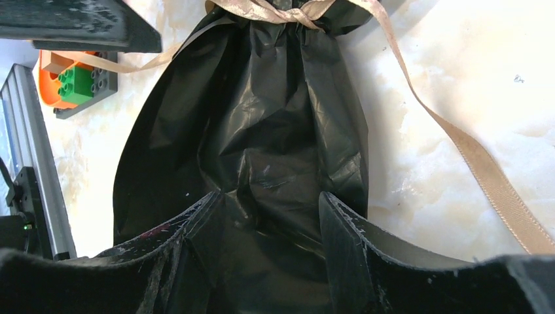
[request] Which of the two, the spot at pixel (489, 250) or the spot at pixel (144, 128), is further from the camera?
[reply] Between the spot at pixel (489, 250) and the spot at pixel (144, 128), the greater distance from the camera belongs to the spot at pixel (144, 128).
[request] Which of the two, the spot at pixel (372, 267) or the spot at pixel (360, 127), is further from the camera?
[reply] Between the spot at pixel (372, 267) and the spot at pixel (360, 127), the greater distance from the camera belongs to the spot at pixel (360, 127).
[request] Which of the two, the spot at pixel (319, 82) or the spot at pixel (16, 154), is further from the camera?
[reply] Between the spot at pixel (319, 82) and the spot at pixel (16, 154), the greater distance from the camera belongs to the spot at pixel (16, 154).
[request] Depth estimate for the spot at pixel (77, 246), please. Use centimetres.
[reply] The camera depth at the spot at pixel (77, 246) is 32.6 centimeters.
